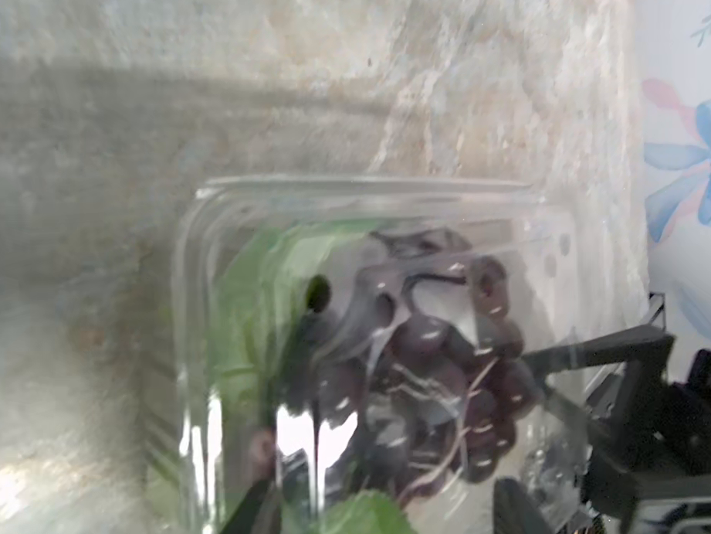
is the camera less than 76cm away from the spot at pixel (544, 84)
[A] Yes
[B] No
A
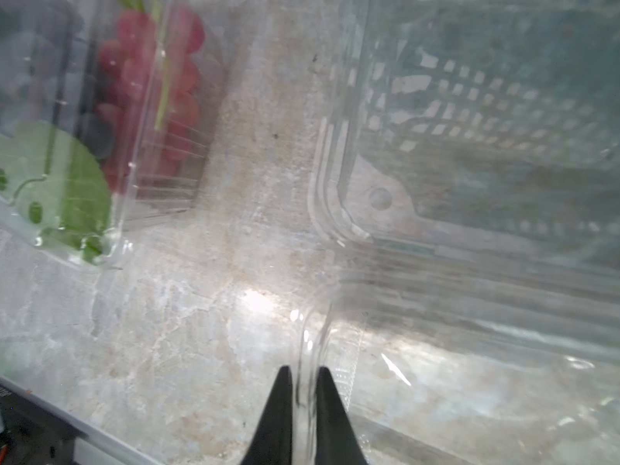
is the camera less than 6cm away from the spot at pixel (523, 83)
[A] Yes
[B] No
B
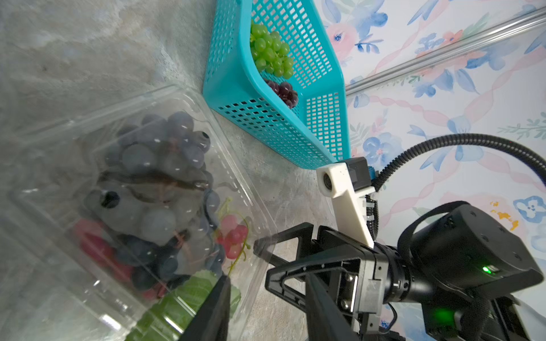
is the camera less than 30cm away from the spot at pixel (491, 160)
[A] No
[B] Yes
A
